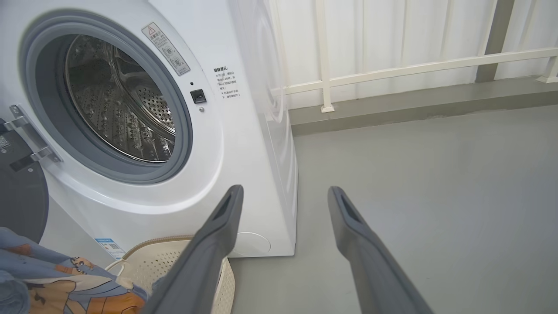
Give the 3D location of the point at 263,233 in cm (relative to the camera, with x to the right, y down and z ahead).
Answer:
(-3.3, 18.4, 50.6)

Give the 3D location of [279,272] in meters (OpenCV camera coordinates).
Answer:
(0.003, 0.293, 0.540)

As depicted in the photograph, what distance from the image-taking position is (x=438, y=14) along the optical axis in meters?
0.93

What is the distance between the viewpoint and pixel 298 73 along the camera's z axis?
1.14m

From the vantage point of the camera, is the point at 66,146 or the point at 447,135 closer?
the point at 66,146

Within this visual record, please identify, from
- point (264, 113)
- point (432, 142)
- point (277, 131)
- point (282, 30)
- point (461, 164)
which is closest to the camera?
point (264, 113)

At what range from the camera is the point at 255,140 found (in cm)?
37.0

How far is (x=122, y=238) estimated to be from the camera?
1.884 ft

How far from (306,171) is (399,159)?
35.6 centimetres

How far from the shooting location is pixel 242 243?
0.53m

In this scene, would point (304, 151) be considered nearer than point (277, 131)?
No

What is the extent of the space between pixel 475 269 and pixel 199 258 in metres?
0.63

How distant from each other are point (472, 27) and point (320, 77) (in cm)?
71.1

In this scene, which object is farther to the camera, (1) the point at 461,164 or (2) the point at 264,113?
(1) the point at 461,164

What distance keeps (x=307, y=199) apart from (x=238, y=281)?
0.33 meters

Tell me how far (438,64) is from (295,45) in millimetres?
689

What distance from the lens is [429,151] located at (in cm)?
82.8

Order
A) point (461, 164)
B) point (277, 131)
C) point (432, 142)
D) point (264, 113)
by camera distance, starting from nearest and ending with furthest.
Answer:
point (264, 113)
point (277, 131)
point (461, 164)
point (432, 142)

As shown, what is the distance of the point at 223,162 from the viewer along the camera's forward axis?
0.40 metres

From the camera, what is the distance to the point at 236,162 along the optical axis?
15.75 inches

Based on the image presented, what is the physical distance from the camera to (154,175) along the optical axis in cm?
46.4

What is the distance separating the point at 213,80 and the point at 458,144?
0.94m

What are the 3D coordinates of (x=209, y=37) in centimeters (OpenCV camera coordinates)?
(-9.3, -15.8, 29.2)
